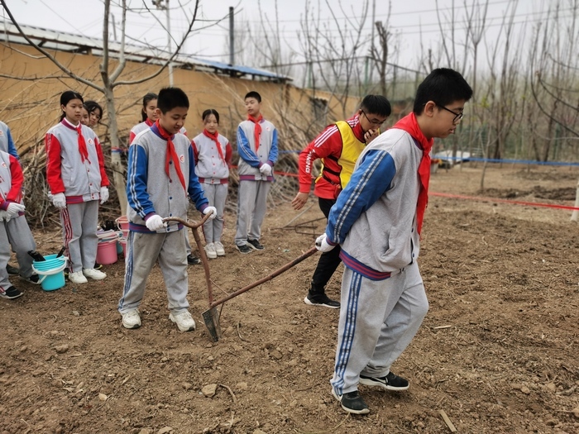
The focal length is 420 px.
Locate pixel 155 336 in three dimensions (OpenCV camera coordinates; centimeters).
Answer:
(-98, 88, 308)

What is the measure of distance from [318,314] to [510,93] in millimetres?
13758

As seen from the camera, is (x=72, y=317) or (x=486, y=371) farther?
(x=72, y=317)

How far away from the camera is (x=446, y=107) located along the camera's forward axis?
1876mm

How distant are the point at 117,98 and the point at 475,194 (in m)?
7.50

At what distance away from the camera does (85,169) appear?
3.97 m

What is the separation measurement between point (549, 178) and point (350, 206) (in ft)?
39.0

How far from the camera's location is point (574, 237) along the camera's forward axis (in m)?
5.33

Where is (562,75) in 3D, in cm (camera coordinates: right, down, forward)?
(807, -418, 1238)

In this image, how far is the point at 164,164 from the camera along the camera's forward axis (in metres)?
2.92

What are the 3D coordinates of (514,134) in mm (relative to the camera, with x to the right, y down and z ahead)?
(9410, -3466, 17578)

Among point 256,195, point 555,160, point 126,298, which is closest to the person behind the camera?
point 126,298

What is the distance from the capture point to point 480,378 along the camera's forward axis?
102 inches

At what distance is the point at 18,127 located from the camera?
661cm

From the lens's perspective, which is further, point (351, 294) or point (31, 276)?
point (31, 276)

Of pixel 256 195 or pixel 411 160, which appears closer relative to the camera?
pixel 411 160

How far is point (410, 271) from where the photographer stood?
2.18 m

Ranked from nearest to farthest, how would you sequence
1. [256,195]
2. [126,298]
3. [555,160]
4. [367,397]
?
[367,397] < [126,298] < [256,195] < [555,160]

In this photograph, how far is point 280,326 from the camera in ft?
10.7

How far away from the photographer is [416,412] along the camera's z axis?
227 cm

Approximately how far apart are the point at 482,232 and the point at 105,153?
5988mm

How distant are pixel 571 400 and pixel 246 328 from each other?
2.10 meters

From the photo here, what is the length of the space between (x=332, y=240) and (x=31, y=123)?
6.41 meters
